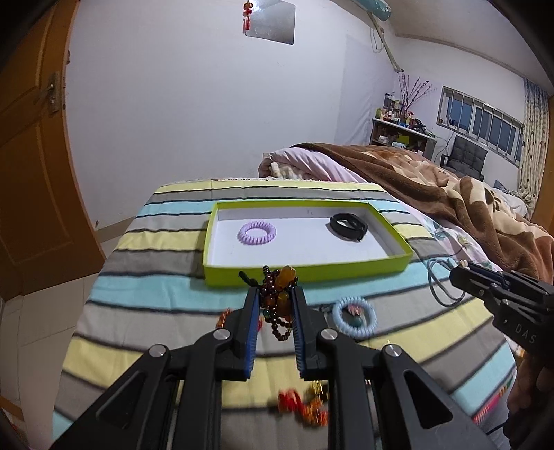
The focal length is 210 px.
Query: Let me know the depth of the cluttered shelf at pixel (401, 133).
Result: approximately 76.8 in
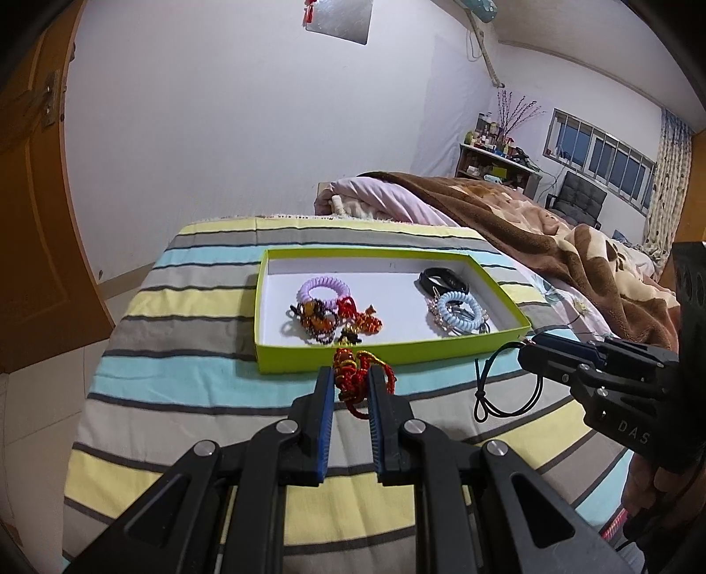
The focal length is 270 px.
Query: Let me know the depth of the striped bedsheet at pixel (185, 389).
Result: approximately 7.1 in
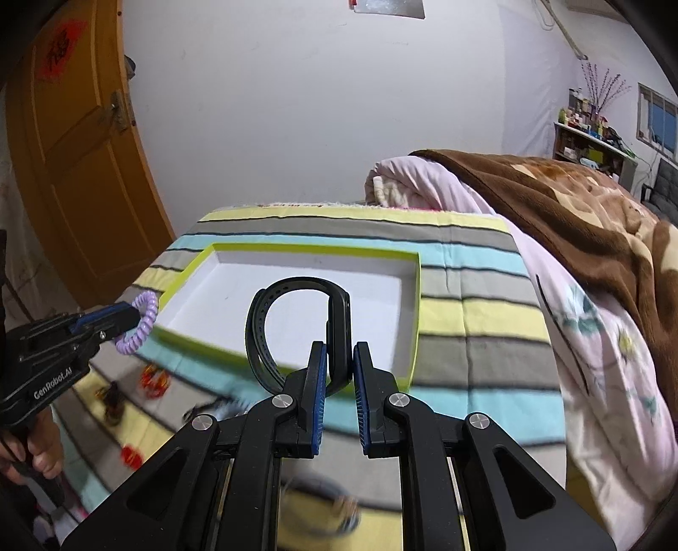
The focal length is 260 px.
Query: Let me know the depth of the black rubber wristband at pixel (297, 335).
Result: approximately 9.5 in
